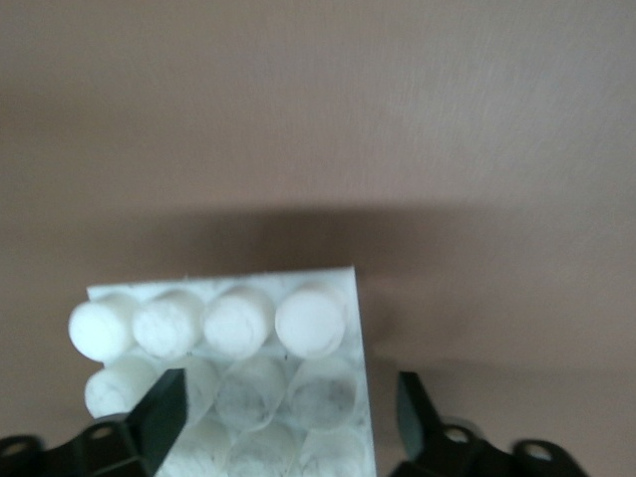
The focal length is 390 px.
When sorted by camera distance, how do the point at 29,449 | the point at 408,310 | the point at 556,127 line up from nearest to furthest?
the point at 29,449
the point at 556,127
the point at 408,310

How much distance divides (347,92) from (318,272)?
73 mm

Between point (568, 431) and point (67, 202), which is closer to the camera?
point (568, 431)

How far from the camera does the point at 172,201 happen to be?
175 mm

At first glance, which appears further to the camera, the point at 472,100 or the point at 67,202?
the point at 67,202

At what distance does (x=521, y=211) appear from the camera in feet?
0.474

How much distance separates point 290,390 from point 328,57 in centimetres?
13.0

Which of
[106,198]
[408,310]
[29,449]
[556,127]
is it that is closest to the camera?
[29,449]

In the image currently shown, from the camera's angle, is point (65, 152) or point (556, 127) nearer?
point (556, 127)

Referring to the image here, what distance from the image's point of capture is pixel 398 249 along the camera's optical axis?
15.7cm

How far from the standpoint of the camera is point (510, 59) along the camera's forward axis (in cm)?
13.7

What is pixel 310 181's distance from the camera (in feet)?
0.525

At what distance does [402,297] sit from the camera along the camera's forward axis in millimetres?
160

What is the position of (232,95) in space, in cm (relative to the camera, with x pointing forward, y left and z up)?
(16.1, 3.6, 5.9)

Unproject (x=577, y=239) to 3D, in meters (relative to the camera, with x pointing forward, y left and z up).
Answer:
(0.142, -0.096, 0.000)

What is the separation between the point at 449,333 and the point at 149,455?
0.116m

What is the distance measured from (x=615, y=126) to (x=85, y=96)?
215mm

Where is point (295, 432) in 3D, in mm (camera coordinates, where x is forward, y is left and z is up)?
(165, 10, -83)

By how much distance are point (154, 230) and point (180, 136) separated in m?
0.045

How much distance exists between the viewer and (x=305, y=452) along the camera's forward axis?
0.495 feet

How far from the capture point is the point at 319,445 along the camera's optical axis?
150mm

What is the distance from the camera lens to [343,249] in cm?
16.2

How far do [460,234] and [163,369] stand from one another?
136mm
